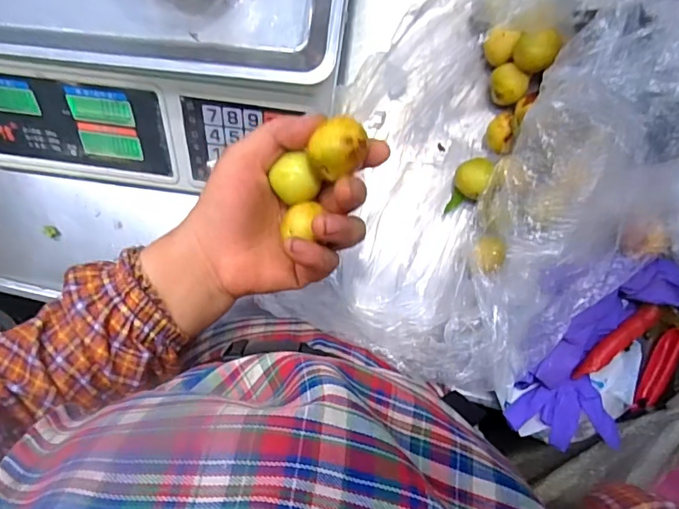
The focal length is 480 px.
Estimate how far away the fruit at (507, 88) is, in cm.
41.5
